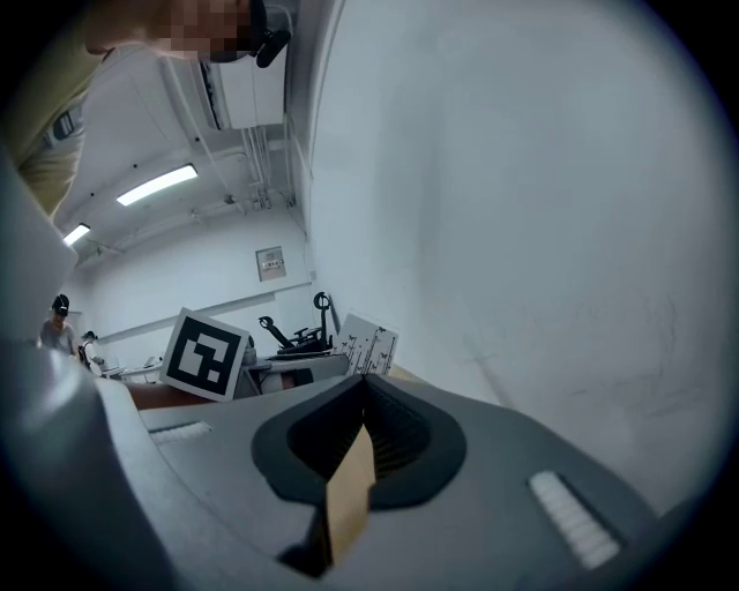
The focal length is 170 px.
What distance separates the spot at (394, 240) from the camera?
In this image, the depth of the spot at (394, 240) is roughly 41.8 centimetres.

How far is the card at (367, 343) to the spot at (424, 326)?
The direct distance between the card at (367, 343) and the spot at (424, 326) works out to 17.5 centimetres.

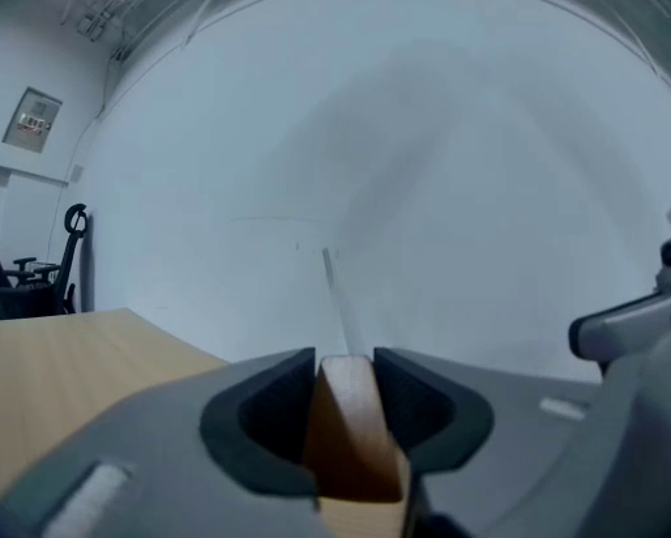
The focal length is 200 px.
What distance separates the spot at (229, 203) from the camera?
In this image, the depth of the spot at (229, 203) is roughly 36.8 centimetres.

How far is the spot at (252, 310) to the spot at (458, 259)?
The direct distance between the spot at (252, 310) and the spot at (458, 259) works out to 36.0 centimetres.

